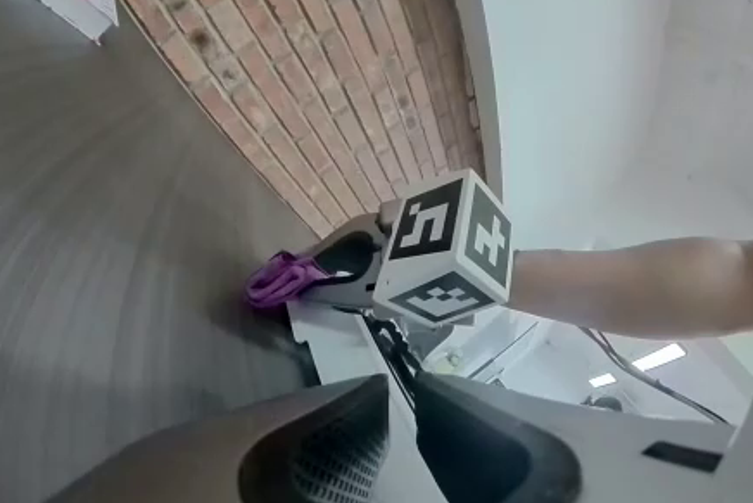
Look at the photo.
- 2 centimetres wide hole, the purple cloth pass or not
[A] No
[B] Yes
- A
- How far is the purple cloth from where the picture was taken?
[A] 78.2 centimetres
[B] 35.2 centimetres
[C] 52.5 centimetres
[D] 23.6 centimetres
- D
